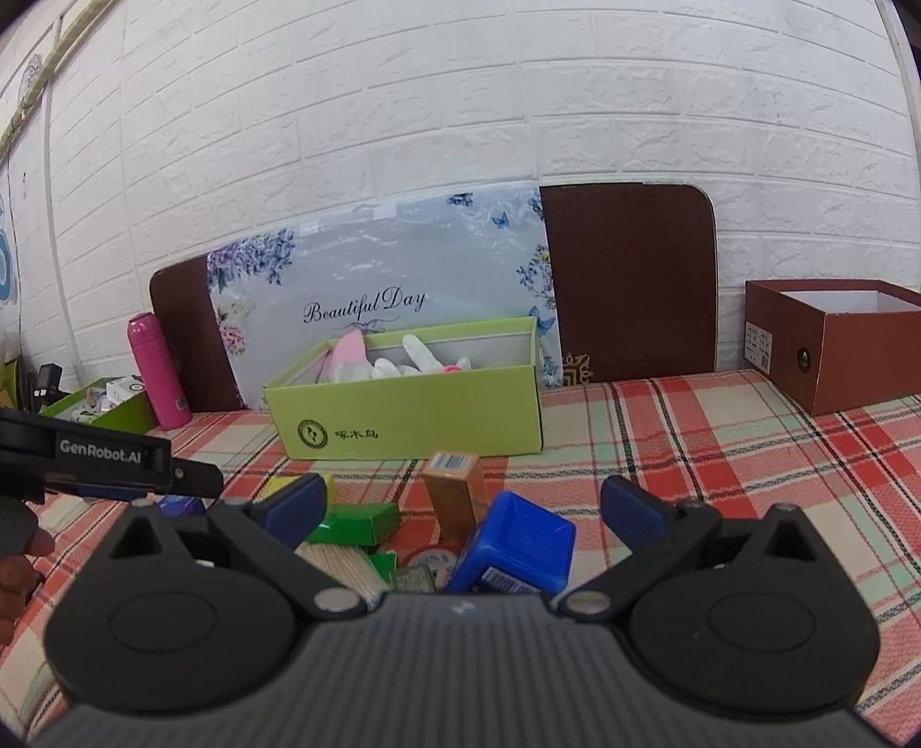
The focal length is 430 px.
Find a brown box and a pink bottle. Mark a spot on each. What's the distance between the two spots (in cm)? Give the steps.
Brown box: pixel (452, 479), depth ≈ 25.2 cm
Pink bottle: pixel (145, 336), depth ≈ 53.4 cm
Gap across the image ≈ 50.5 cm
Depth gap = 53.4 - 25.2 = 28.2 cm
Distance = sqrt(gap across the image^2 + depth gap^2) = sqrt(50.5^2 + 28.2^2) = 57.8 cm
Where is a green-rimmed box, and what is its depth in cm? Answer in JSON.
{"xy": [484, 411], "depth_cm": 37.3}
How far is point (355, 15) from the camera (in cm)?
40.6
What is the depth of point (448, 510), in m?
0.27
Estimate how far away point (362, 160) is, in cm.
48.5
